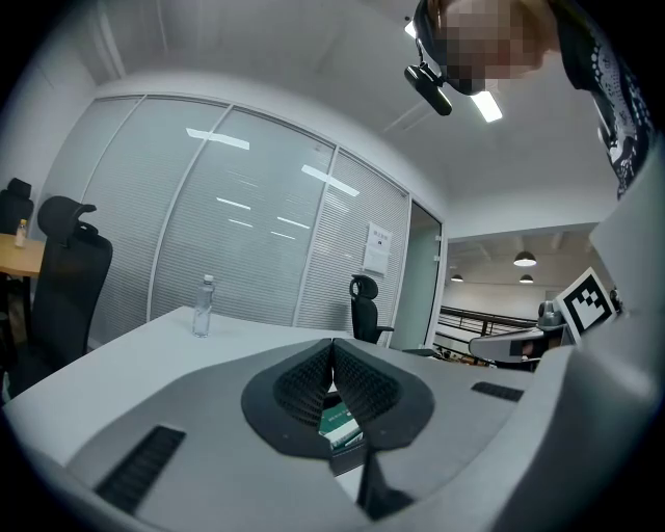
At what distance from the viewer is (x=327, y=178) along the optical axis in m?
1.32

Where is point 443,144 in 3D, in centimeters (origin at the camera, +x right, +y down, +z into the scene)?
(186.0, -197.4, 187.9)

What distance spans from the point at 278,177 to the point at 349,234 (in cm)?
77.4

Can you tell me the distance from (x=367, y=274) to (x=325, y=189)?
876 millimetres

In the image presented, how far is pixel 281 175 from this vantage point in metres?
1.14

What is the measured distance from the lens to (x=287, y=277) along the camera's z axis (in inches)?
45.25

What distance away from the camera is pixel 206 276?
1.584 feet

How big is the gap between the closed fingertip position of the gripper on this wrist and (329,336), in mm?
842

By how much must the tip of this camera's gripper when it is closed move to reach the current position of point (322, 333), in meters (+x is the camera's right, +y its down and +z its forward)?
(-0.057, 0.363, 0.782)

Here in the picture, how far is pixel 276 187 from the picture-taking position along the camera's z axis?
1.12m

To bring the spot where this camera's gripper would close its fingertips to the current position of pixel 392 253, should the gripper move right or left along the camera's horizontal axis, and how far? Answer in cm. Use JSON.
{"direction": "right", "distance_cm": 66.2}

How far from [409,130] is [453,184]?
129.4 cm

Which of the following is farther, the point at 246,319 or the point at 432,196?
the point at 432,196

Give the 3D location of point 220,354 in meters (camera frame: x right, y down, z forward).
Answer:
(-0.358, 0.297, 0.405)

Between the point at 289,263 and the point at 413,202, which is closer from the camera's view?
the point at 289,263

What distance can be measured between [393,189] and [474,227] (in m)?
1.51

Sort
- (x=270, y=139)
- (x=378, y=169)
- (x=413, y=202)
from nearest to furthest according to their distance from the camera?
(x=270, y=139), (x=378, y=169), (x=413, y=202)

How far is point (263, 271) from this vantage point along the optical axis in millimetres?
1074

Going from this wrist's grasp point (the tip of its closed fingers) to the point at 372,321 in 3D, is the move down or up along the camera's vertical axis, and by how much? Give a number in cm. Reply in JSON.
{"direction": "down", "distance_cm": 29.0}

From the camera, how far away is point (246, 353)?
470 mm

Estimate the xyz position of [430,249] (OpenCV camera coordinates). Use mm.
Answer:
(1557, -219, 2193)

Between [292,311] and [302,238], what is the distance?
0.57 m

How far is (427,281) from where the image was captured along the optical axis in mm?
2124

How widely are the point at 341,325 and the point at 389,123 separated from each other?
8.685 ft

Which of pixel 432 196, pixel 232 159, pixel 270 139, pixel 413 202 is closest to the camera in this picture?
pixel 232 159

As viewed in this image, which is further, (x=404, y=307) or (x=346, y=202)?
(x=404, y=307)

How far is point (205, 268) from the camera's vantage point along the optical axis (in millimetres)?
900
